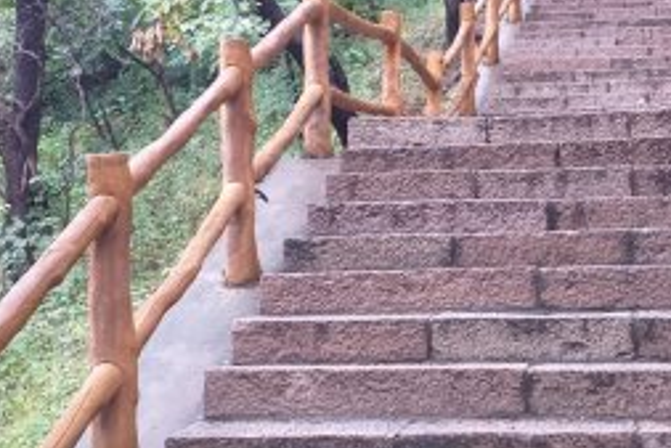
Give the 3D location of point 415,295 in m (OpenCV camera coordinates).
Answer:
(0.32, 0.29, 4.32)

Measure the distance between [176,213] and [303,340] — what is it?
844 cm

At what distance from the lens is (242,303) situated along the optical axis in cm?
452

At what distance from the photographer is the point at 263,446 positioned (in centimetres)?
362

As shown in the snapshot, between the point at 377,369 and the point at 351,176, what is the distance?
5.64 feet

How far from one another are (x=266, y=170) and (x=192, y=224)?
22.0 ft

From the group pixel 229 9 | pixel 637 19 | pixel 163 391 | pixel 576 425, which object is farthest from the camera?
pixel 637 19

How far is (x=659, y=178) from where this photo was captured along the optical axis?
4.80 m

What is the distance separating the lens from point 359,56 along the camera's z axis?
581 inches

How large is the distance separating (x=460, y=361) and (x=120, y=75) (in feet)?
43.5

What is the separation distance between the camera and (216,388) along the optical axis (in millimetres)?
4000

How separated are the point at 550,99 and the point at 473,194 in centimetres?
407

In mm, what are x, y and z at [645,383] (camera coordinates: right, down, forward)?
(1040, 536, 3502)

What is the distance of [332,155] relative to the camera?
18.7ft

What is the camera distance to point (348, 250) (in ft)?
15.5

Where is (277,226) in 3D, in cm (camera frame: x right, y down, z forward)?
(-26, 1, 505)

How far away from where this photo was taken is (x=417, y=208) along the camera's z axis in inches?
193

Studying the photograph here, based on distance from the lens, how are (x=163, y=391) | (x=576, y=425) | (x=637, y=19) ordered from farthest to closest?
(x=637, y=19) > (x=163, y=391) > (x=576, y=425)

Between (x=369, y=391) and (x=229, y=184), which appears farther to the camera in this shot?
(x=229, y=184)

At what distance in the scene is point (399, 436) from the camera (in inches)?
138

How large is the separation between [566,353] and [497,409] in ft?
1.18

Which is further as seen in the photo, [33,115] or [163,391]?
[33,115]

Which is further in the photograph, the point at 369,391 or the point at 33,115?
the point at 33,115
